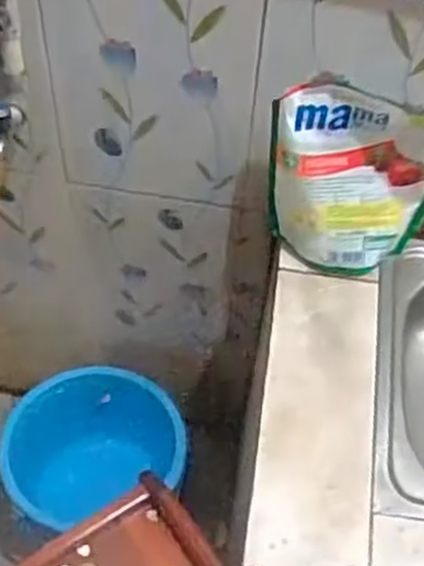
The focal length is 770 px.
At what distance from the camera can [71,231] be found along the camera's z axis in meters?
1.17

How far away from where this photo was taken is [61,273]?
1.22 meters

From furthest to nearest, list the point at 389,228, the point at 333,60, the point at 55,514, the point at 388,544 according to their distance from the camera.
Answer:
the point at 55,514 > the point at 389,228 > the point at 333,60 > the point at 388,544

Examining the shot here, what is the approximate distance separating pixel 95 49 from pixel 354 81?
0.29 m

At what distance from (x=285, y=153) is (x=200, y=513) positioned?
689 mm

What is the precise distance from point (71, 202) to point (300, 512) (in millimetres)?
560

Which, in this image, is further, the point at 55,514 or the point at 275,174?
the point at 55,514

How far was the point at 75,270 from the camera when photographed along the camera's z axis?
122.1 cm

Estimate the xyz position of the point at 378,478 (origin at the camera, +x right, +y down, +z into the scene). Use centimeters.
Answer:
(18.5, 21.7, 83.1)

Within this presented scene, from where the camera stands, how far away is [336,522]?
799 mm

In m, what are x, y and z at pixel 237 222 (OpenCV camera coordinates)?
(0.036, -0.081, 1.085)

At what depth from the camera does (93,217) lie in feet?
3.71

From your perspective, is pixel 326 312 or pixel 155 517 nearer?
pixel 155 517

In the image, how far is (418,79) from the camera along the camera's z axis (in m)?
0.87

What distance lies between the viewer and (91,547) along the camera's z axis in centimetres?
83.8

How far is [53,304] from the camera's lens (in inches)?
50.80

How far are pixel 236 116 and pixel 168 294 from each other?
0.37 m

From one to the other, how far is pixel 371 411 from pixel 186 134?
409mm

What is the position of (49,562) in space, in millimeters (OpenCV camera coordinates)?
(-181, 310, 823)

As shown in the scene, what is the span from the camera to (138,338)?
1.29 meters

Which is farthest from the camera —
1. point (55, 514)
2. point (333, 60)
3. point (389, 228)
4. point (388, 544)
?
point (55, 514)

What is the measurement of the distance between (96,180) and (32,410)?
421 mm
